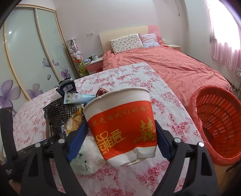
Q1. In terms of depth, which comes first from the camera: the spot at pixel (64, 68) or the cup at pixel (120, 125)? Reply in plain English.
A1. Weighing the spot at pixel (64, 68) against the cup at pixel (120, 125) for camera distance, the nearer is the cup at pixel (120, 125).

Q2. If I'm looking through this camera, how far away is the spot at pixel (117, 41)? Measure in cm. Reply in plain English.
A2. The z-distance from the camera to the spot at pixel (117, 41) is 176.0cm.

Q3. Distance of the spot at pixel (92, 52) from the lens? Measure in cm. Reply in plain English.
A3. The spot at pixel (92, 52) lies at roughly 205.2cm from the camera.

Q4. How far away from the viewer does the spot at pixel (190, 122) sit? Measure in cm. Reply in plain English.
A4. The spot at pixel (190, 122) has a depth from the camera of 14.9cm.

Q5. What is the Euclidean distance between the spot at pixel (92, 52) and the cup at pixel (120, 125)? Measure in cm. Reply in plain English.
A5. The actual distance between the spot at pixel (92, 52) and the cup at pixel (120, 125) is close to 239.2cm.

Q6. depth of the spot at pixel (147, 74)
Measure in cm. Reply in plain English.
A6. From the viewpoint of this photo, the spot at pixel (147, 74) is 33.9cm away.

